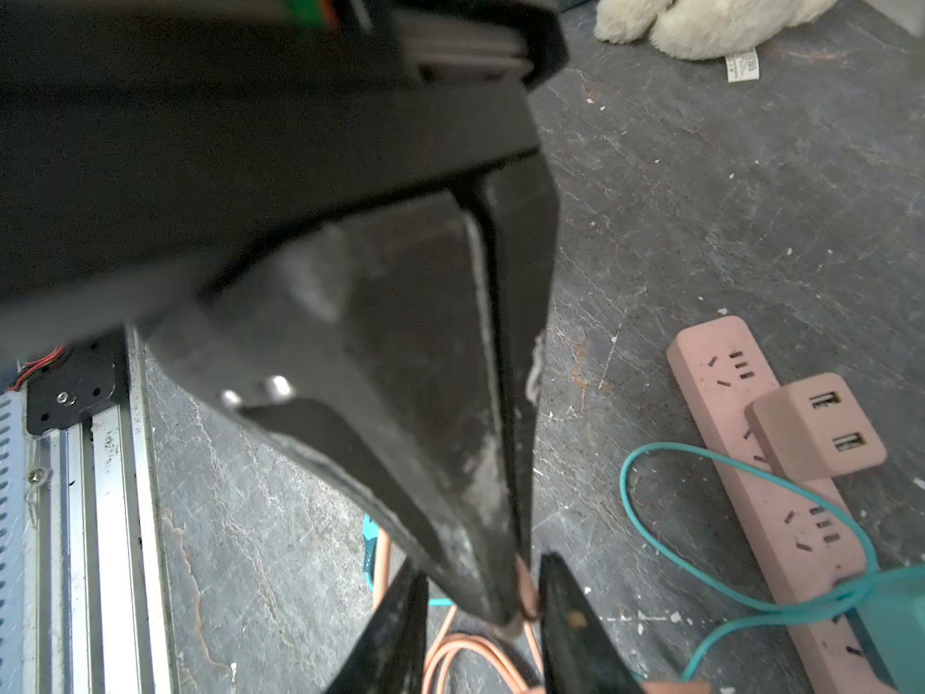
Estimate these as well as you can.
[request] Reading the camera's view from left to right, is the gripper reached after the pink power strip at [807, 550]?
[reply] No.
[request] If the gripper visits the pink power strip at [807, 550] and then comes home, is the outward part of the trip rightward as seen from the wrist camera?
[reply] Yes.
